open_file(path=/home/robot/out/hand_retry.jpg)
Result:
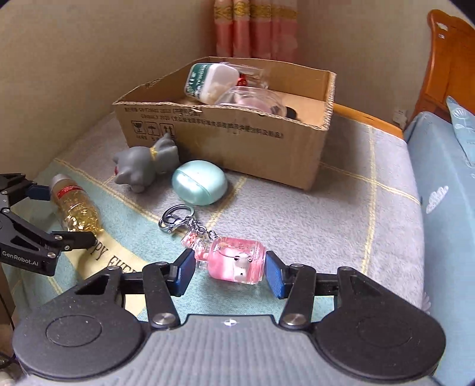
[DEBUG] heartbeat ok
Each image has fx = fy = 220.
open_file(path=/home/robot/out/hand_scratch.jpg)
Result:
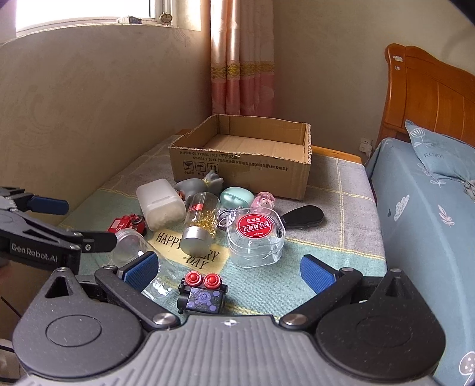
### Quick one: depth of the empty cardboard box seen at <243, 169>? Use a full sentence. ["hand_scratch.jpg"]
The camera is separated from the empty cardboard box seen at <243, 169> by 37.2 centimeters.

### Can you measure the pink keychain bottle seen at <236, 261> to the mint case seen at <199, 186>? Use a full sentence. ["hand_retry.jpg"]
The pink keychain bottle seen at <236, 261> and the mint case seen at <199, 186> sit about 10.1 centimeters from each other.

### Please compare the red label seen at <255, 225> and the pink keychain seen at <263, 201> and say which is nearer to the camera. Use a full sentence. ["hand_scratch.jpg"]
Between the red label seen at <255, 225> and the pink keychain seen at <263, 201>, the one that comes first in depth is the red label.

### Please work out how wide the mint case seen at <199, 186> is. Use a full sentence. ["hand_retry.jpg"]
The real-world width of the mint case seen at <199, 186> is close to 4.9 centimeters.

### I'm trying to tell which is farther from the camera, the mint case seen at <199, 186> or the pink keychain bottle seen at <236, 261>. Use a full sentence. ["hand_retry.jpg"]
Of the mint case seen at <199, 186> and the pink keychain bottle seen at <236, 261>, the more distant from the viewpoint is the mint case.

